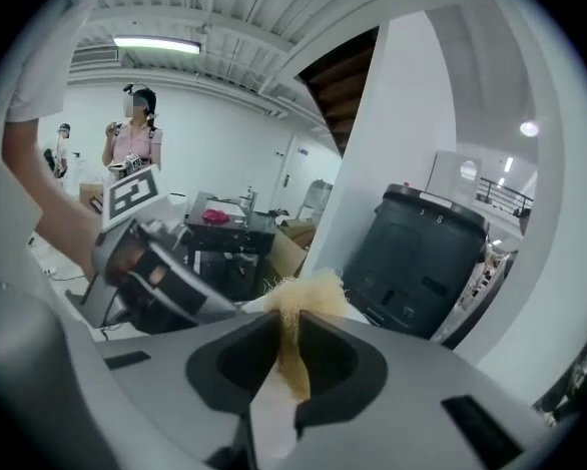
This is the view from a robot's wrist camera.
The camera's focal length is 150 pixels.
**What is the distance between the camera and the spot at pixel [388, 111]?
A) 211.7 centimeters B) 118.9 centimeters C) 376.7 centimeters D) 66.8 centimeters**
D) 66.8 centimeters

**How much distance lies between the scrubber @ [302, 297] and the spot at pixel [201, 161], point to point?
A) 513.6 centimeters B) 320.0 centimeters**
B) 320.0 centimeters

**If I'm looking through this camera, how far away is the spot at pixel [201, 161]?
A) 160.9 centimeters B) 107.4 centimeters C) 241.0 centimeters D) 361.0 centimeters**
C) 241.0 centimeters

